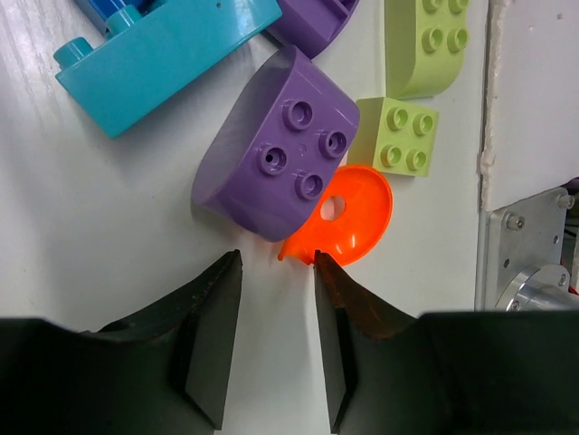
**camera to the rounded purple brick located at (x=276, y=154) distance pls
Use mm. Digits only.**
109

**Is the distance from the camera to the spot at (x=336, y=72) greater than the distance to the spot at (x=479, y=24)?**
no

**camera to the spot at (x=334, y=178) distance pls
Use mm. Digits only.**
153

**What's the length of the vector from the spot at (x=479, y=24) to the rounded purple brick located at (x=276, y=154) in mm? Digits only.**
159

**For this image, is the spot at (x=503, y=42) less than 130 millimeters away from the camera?**
no

